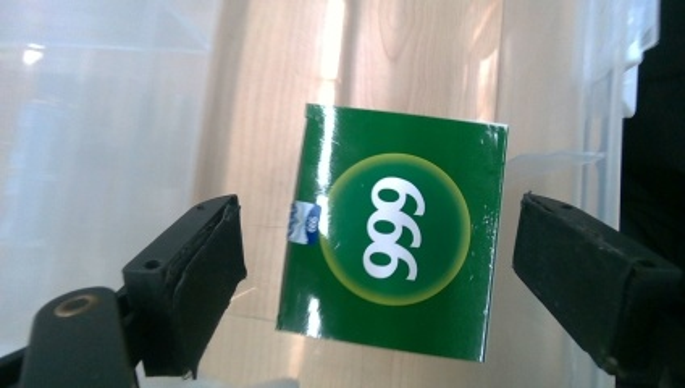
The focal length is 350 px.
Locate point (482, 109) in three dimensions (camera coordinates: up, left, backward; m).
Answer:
(0.051, -0.084, -0.211)

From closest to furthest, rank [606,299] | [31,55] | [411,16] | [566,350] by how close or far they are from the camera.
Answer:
[606,299] → [566,350] → [411,16] → [31,55]

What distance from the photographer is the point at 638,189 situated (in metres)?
0.251

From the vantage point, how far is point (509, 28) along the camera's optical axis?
214 mm

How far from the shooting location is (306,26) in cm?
22.7

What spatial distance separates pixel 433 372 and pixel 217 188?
0.567ft

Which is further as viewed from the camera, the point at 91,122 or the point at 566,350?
the point at 91,122

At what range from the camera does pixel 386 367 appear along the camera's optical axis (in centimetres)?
20.5

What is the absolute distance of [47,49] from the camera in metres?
0.247

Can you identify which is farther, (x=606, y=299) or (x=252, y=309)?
(x=252, y=309)

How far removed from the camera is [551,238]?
0.273ft

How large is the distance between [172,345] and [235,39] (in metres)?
0.215

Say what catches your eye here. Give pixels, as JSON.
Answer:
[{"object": "green carton", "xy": [396, 238]}]

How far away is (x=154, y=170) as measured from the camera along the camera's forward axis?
230 millimetres

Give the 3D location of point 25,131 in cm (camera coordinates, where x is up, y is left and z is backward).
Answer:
(4.3, 22.1, -24.2)

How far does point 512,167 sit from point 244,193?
165 millimetres

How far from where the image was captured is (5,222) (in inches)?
9.22

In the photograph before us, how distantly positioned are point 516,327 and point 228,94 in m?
0.226
